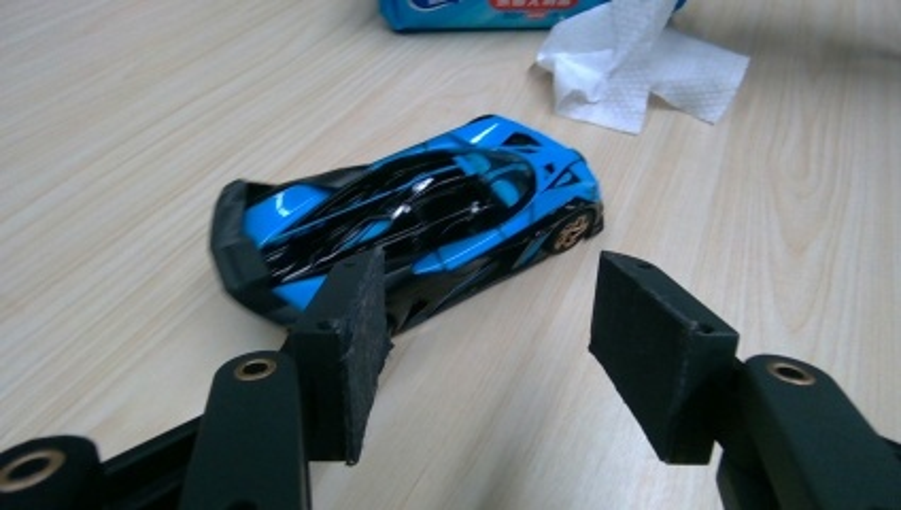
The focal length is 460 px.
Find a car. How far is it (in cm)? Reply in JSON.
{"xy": [479, 202], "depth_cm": 16.6}
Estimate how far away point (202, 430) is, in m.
0.054
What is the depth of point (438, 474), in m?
0.135
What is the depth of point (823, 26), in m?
0.318
